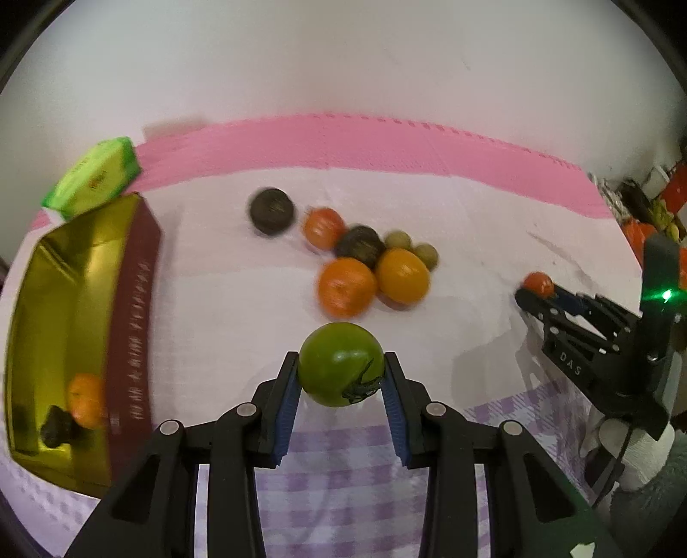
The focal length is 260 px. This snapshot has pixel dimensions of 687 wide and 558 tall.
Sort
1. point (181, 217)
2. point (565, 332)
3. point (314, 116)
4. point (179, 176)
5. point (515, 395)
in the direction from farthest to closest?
point (314, 116) > point (179, 176) > point (181, 217) > point (515, 395) > point (565, 332)

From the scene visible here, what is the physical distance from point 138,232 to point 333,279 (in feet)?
0.524

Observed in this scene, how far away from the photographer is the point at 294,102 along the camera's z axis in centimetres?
31.2

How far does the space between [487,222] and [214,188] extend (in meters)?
0.292

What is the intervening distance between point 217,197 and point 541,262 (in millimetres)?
351

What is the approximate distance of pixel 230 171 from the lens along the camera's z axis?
256 mm

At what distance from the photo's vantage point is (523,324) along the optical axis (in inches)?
7.53

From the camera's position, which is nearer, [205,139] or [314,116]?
[205,139]

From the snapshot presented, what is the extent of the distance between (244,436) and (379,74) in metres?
0.422

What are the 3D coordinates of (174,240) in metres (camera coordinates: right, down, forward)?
(-0.153, -0.047, 0.205)

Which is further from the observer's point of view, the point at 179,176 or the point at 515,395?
the point at 179,176

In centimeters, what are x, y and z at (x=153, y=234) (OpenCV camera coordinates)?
(-16.7, -5.1, 18.8)

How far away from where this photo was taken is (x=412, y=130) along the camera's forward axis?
332mm

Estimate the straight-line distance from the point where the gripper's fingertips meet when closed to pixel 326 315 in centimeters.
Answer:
5.6

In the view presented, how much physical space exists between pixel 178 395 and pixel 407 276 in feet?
0.571

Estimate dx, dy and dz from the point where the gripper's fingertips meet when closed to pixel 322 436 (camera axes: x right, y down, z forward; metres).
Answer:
(-0.012, 0.052, 0.012)

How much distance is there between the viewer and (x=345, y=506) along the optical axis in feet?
0.396

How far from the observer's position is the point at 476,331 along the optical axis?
0.610 feet

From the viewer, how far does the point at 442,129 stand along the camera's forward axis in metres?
0.348

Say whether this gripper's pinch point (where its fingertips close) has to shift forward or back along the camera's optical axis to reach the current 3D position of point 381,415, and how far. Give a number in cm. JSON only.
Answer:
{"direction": "forward", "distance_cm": 2.1}

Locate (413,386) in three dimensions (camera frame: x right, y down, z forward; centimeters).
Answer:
(2.6, 3.5, 9.1)

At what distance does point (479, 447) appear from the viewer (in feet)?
0.202

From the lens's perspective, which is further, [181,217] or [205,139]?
[205,139]

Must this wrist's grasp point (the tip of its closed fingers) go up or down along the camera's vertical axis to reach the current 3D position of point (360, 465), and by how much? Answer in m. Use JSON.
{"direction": "down", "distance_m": 0.070}

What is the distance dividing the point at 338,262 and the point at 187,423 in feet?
0.479

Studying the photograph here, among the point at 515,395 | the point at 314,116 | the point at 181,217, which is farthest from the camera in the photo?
the point at 314,116

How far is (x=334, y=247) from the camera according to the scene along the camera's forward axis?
185mm
